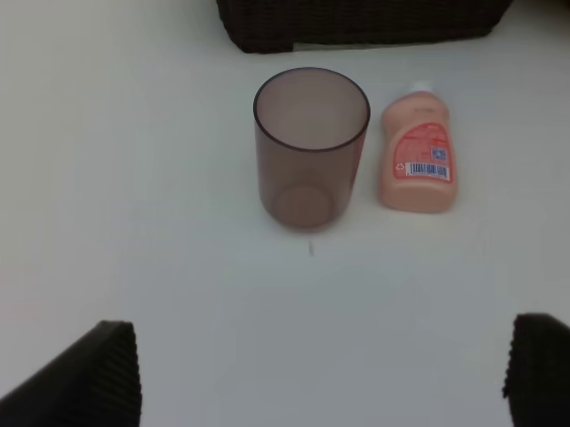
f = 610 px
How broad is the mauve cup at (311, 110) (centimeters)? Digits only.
6.1
